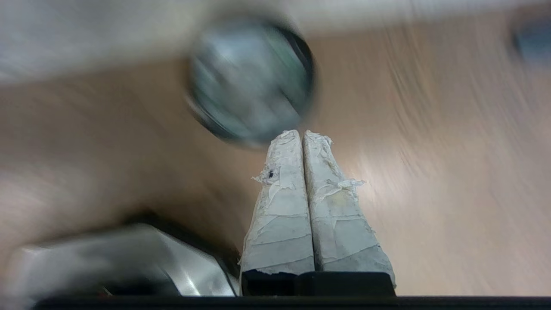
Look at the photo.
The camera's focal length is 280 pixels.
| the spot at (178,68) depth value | 71.5 centimetres. |
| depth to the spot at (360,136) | 74.9 centimetres. |
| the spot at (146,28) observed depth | 70.4 centimetres. |
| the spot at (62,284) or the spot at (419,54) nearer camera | The spot at (62,284). |
